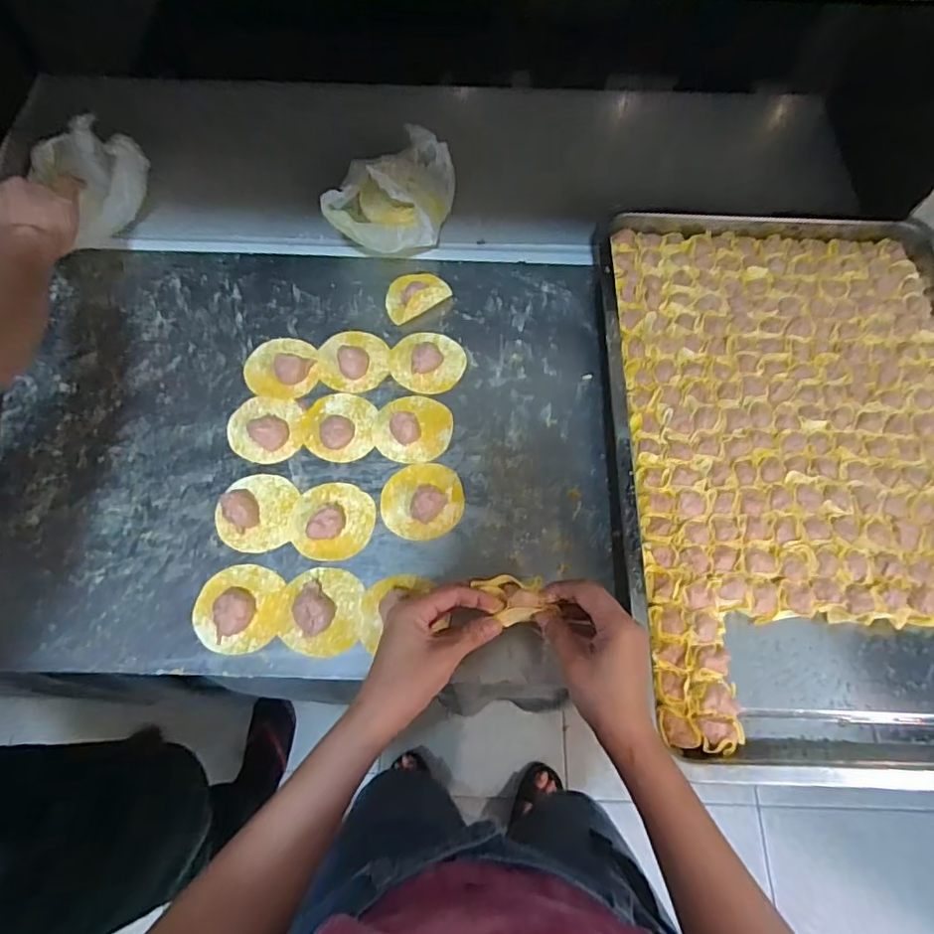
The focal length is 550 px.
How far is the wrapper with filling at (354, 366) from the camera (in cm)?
61.6
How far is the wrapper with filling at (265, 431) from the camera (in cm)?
58.0
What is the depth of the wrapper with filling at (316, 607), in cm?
50.4
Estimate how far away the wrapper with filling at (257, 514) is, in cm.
54.1
